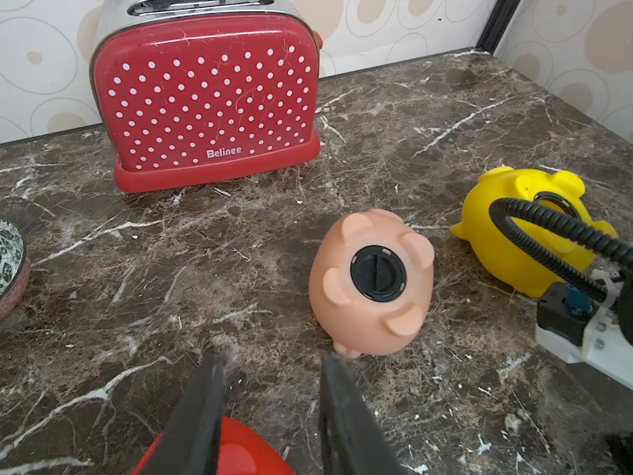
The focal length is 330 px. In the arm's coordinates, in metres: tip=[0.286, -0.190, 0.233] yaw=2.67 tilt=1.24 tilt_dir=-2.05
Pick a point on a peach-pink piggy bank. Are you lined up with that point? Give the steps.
Peach-pink piggy bank: pixel (371, 283)
Going straight down, the gripper lands at: (263, 455)
Offset right in the picture ≈ 0.084 m
Offset up in the picture ≈ 0.104 m
Picture right, in the arm's axes = (cos(yaw), sin(yaw)) = (cos(2.67), sin(2.67)) = (-0.891, 0.454)
Picture up, in the arm's axes = (-sin(yaw), cos(yaw)) = (-0.454, -0.891)
Move = offset right × picture right + offset up × picture up = 0.084 × (-0.891, 0.454) + 0.104 × (-0.454, -0.891) = (-0.122, -0.055) m
New position = tip + move = (0.286, -0.190) + (-0.122, -0.055) = (0.164, -0.245) m
Distance to move = √((-0.122)² + (-0.055)²) = 0.134 m
Lined up (within 0.02 m)? 0.134 ≥ 0.02, so no
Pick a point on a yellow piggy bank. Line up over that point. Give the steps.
Yellow piggy bank: pixel (495, 248)
Going straight down, the gripper lands at: (263, 455)
Offset right in the picture ≈ 0.228 m
Offset up in the picture ≈ 0.160 m
Picture right, in the arm's axes = (cos(yaw), sin(yaw)) = (cos(2.67), sin(2.67)) = (-0.891, 0.454)
Picture up, in the arm's axes = (-sin(yaw), cos(yaw)) = (-0.454, -0.891)
Move = offset right × picture right + offset up × picture up = 0.228 × (-0.891, 0.454) + 0.160 × (-0.454, -0.891) = (-0.276, -0.039) m
New position = tip + move = (0.286, -0.190) + (-0.276, -0.039) = (0.010, -0.229) m
Distance to move = √((-0.276)² + (-0.039)²) = 0.279 m
Lined up already (within 0.02 m)? 0.279 ≥ 0.02, so no
